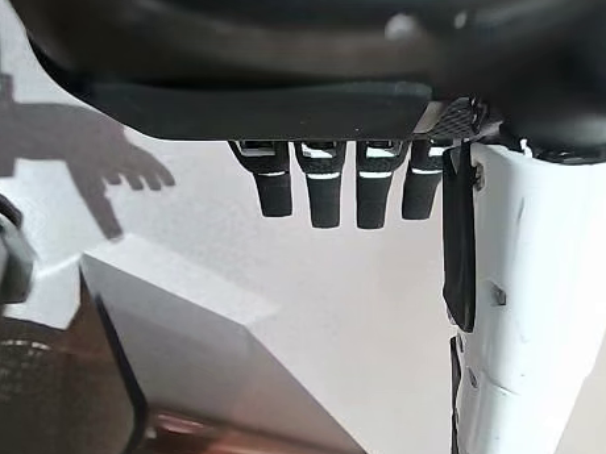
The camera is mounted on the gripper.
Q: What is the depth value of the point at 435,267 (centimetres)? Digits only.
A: 98.5
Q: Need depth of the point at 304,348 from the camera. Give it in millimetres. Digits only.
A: 802
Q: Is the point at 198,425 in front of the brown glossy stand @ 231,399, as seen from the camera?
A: Yep.
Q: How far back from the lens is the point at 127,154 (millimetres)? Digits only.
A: 599
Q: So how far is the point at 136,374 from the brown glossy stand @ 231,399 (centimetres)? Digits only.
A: 9.4
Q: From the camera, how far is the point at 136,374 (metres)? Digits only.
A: 0.336
